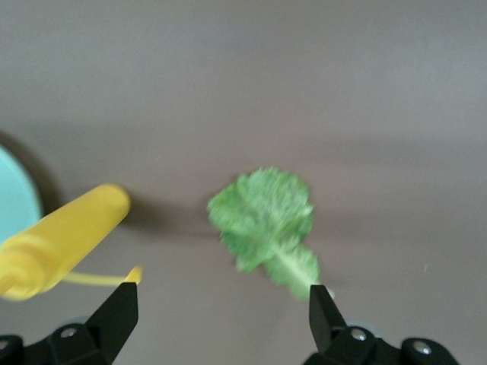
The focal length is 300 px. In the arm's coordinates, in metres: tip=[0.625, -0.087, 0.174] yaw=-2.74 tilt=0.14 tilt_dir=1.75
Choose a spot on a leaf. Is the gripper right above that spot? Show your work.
Leaf: pixel (261, 213)
Going straight down, the gripper lands at: (238, 199)
Offset right in the picture ≈ 0.025 m
Offset up in the picture ≈ -0.015 m
Picture right, in the arm's axes = (cos(yaw), sin(yaw)) = (cos(-2.74), sin(-2.74)) = (-0.920, -0.391)
Picture up, in the arm's axes = (-sin(yaw), cos(yaw)) = (0.391, -0.920)
Move = offset right * picture right + offset up * picture up = 0.025 * (-0.920, -0.391) + (-0.015) * (0.391, -0.920) = (-0.029, 0.004) m
Goal = tip + move = (0.625, -0.087) + (-0.029, 0.004) = (0.596, -0.083) m
Distance to move = sqrt((-0.029)^2 + 0.004^2) = 0.029 m
Lined up (within 0.02 m)? 0.029 >= 0.02, so no
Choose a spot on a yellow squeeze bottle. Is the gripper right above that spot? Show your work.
Yellow squeeze bottle: pixel (38, 256)
Going straight down, the gripper lands at: (238, 199)
Offset right in the picture ≈ -0.137 m
Offset up in the picture ≈ -0.003 m
Picture right, in the arm's axes = (cos(yaw), sin(yaw)) = (cos(-2.74), sin(-2.74)) = (-0.920, -0.391)
Picture up, in the arm's axes = (-sin(yaw), cos(yaw)) = (0.391, -0.920)
Move = offset right * picture right + offset up * picture up = -0.137 * (-0.920, -0.391) + (-0.003) * (0.391, -0.920) = (0.125, 0.056) m
Goal = tip + move = (0.625, -0.087) + (0.125, 0.056) = (0.750, -0.031) m
Distance to move = sqrt(0.125^2 + 0.056^2) = 0.137 m
Lined up (within 0.02 m)? 0.137 >= 0.02, so no
